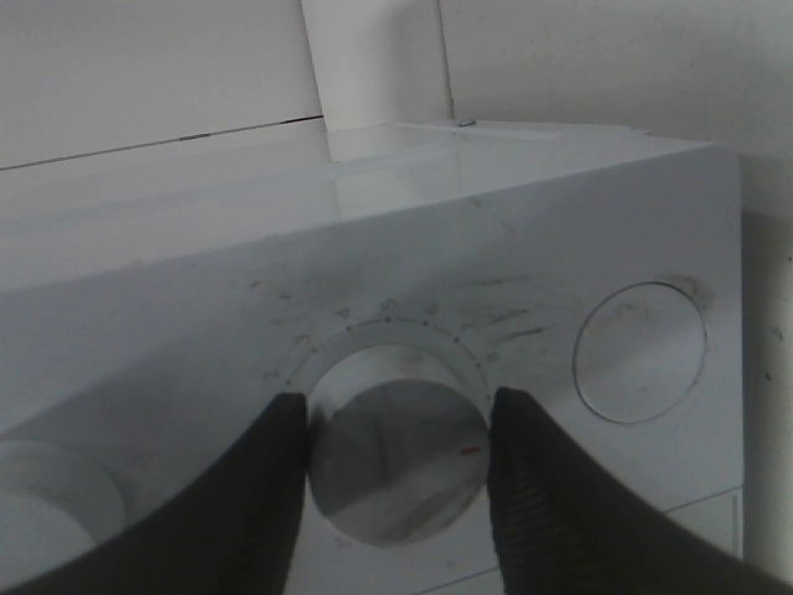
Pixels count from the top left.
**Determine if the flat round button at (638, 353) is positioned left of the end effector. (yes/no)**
no

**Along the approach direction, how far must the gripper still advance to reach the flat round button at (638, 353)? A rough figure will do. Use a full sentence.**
For the fingertips to be even with the flat round button at (638, 353), the arm must advance 3 cm.

